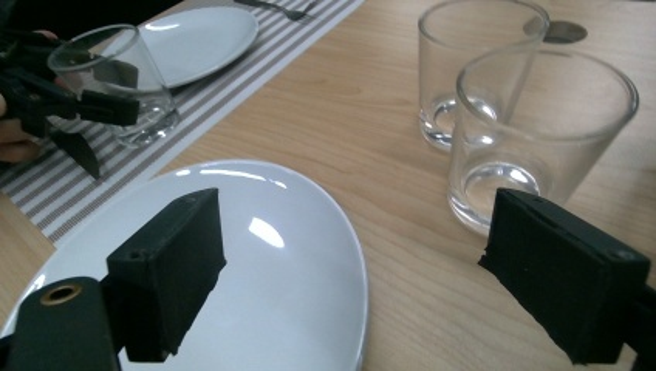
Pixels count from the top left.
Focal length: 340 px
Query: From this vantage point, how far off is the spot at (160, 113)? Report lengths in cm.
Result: 30.8 cm
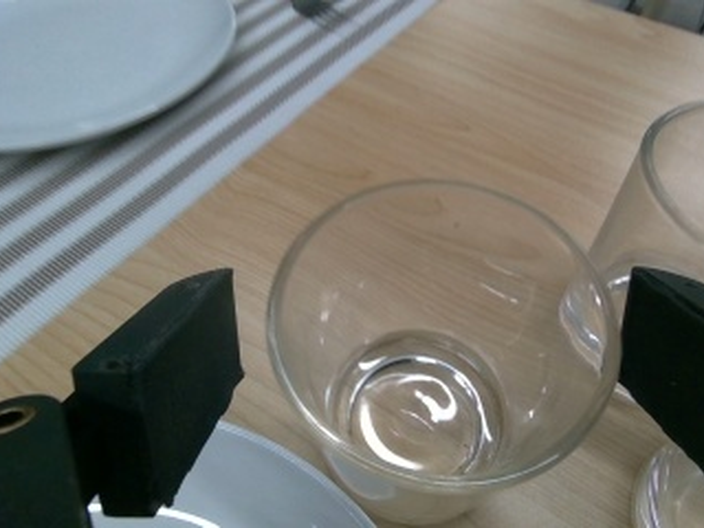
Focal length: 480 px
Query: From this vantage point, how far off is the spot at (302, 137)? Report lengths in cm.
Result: 25.9 cm
